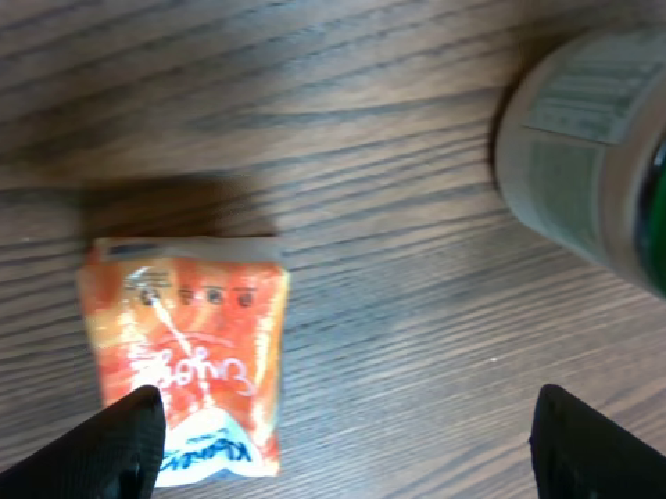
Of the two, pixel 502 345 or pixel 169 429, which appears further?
pixel 502 345

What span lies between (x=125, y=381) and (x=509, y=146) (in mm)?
128

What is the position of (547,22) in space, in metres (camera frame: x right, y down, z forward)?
(0.066, -0.069, 0.136)

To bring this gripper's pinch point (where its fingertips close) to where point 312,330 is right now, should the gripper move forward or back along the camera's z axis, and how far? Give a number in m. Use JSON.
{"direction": "forward", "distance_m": 0.064}

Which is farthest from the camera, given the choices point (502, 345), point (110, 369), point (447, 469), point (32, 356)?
point (447, 469)

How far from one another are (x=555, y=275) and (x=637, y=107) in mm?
91

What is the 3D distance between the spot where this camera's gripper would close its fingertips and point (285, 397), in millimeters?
78

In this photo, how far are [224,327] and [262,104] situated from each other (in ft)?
0.203

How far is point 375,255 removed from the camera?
0.502 feet

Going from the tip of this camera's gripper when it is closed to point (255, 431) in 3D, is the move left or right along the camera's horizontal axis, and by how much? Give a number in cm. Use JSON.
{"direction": "left", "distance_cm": 2.3}

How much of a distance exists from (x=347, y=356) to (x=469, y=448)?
84mm

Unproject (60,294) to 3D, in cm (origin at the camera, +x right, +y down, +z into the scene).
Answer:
(-8.0, 1.3, 13.3)

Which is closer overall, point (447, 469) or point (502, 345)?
point (502, 345)

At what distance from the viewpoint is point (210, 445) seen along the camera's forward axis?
129mm

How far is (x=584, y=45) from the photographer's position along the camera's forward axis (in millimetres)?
125

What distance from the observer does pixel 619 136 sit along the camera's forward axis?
0.099 m

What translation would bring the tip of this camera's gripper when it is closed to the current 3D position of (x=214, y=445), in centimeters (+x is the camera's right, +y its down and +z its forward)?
(-3.5, 2.2, 3.4)

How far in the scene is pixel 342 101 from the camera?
5.15 inches

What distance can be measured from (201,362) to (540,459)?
8.3cm

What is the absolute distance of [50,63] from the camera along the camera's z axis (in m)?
0.111

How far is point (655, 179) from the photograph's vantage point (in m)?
0.090

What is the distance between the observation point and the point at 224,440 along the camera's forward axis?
0.423 ft

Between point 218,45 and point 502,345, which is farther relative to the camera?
point 502,345

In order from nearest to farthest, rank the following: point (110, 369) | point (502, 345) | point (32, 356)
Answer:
point (110, 369), point (32, 356), point (502, 345)

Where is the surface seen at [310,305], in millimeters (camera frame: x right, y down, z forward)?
(-8, 19, 155)

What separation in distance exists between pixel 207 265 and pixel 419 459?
141mm

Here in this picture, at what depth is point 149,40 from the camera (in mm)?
114
